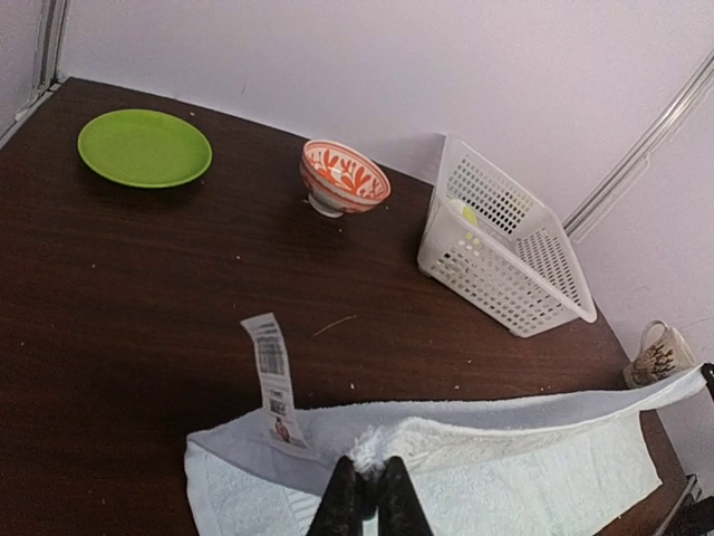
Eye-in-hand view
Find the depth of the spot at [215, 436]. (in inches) Somewhere near 8.1 in.
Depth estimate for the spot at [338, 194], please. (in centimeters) About 38.8 cm.
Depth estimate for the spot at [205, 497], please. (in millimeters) The camera is 184 mm from the spot at [205, 497].
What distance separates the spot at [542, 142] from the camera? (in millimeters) Roughly 711 mm.
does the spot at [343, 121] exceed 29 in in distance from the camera Nope
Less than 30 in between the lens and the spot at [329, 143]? Yep
